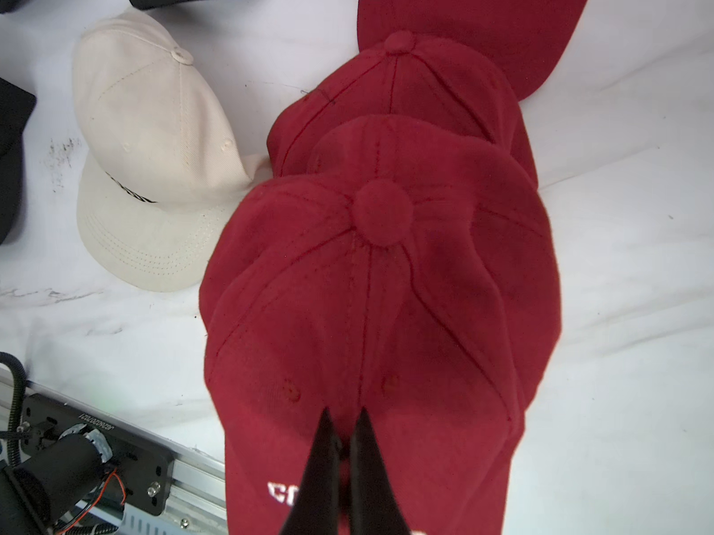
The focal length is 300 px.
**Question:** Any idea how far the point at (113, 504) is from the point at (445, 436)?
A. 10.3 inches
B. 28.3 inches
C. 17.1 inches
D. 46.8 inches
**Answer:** C

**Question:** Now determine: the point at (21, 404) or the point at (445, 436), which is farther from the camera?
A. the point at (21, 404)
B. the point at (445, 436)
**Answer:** A

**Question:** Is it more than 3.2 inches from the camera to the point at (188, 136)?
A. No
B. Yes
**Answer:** B

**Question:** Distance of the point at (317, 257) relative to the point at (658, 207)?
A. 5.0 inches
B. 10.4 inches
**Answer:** B

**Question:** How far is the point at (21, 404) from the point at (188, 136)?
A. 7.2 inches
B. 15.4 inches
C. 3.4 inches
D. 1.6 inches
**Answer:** B

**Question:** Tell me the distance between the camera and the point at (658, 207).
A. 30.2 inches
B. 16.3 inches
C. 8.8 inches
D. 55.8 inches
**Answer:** C

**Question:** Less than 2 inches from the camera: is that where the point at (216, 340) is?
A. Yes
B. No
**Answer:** B

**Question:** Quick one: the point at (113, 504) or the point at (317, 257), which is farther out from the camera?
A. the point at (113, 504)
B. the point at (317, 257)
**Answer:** A

